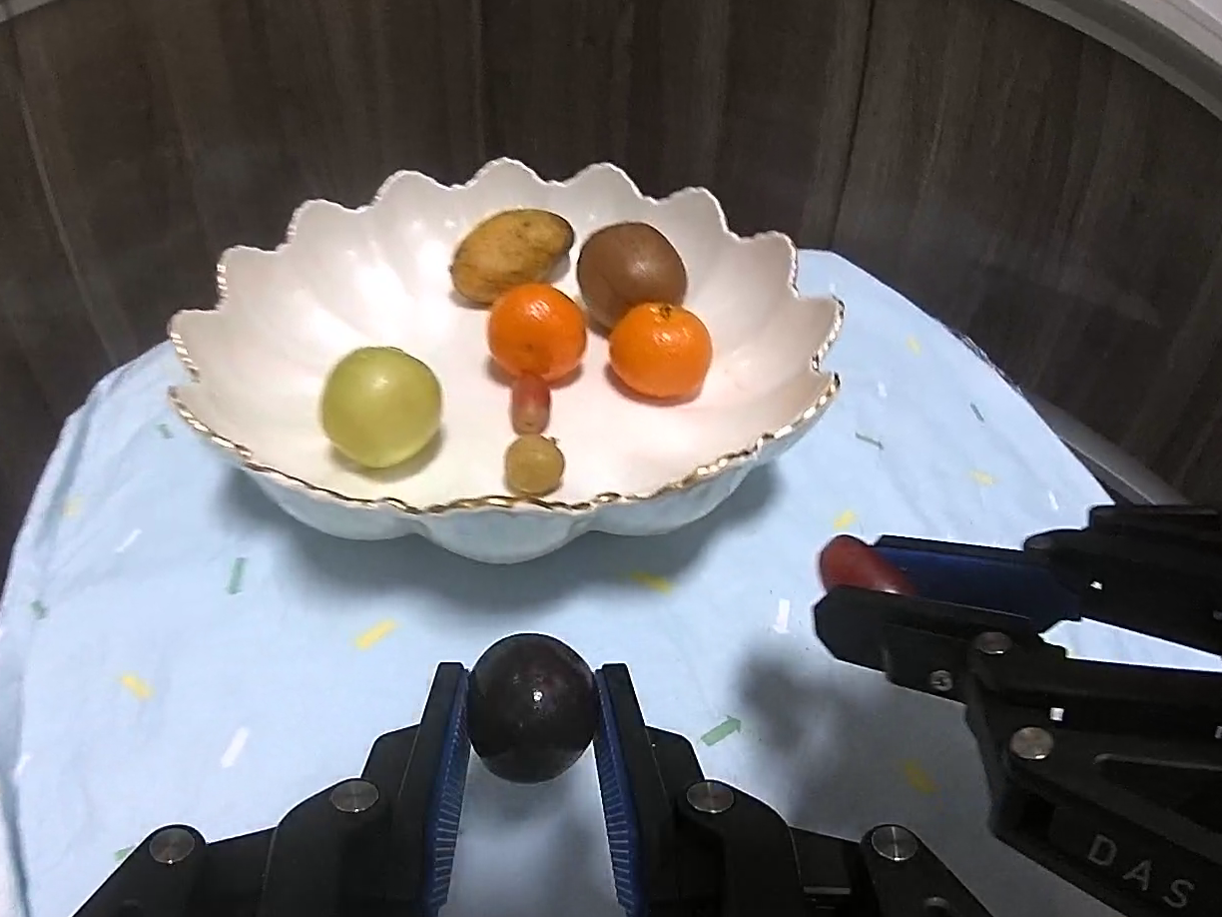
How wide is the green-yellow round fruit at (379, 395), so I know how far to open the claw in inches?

roughly 1.8 inches

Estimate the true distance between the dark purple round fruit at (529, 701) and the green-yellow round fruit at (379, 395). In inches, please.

roughly 5.9 inches

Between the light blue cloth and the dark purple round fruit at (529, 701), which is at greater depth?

the light blue cloth

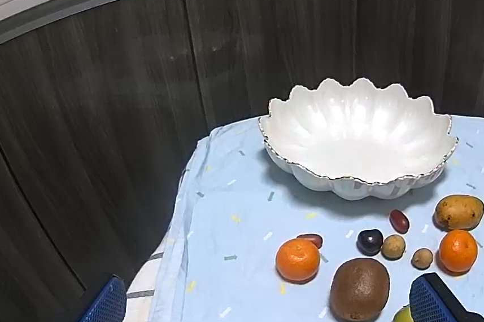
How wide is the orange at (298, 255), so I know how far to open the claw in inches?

roughly 1.8 inches

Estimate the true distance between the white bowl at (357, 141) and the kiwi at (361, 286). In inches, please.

roughly 12.1 inches

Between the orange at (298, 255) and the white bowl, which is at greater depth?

the white bowl

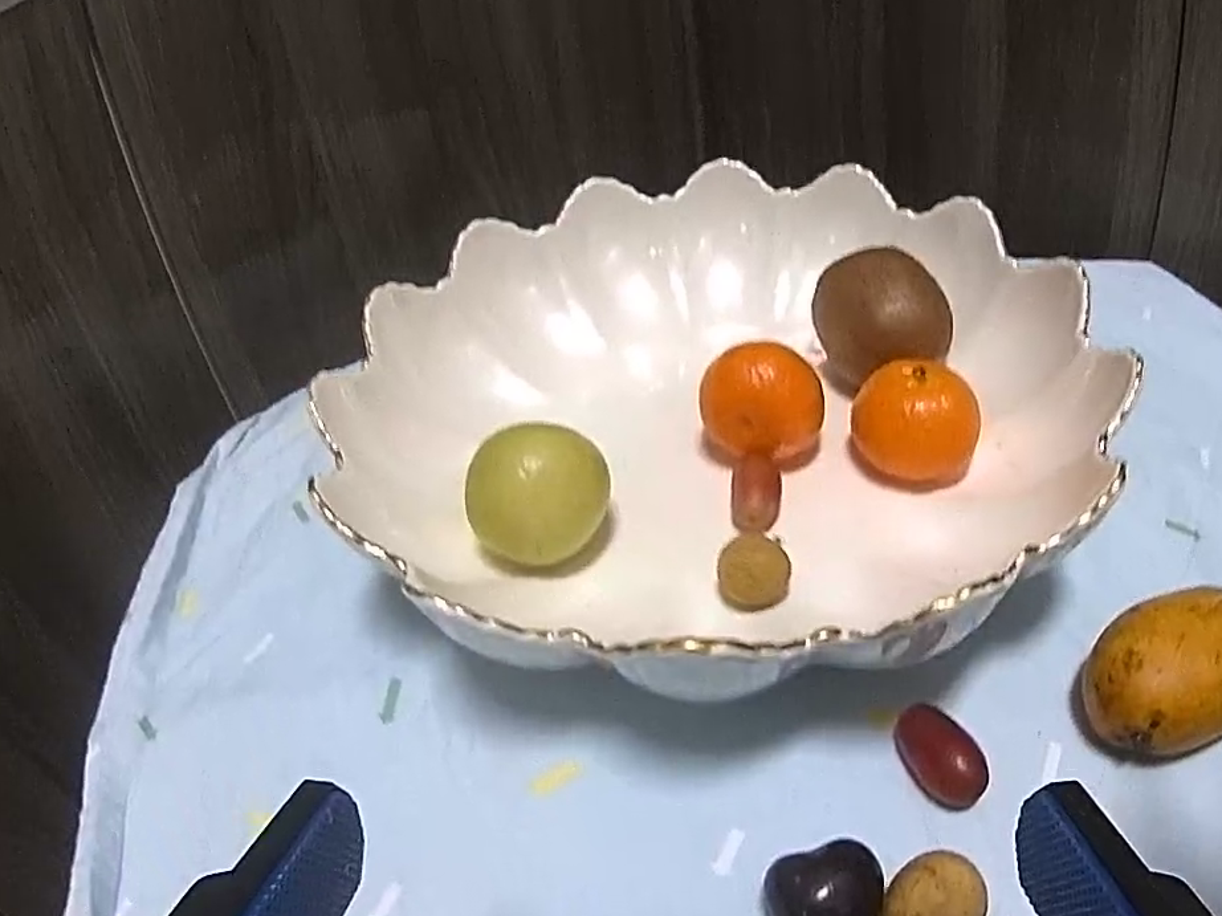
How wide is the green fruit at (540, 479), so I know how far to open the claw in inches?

roughly 1.9 inches

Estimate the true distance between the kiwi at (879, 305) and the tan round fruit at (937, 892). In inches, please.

roughly 8.4 inches

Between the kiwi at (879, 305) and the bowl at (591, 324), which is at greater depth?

the bowl

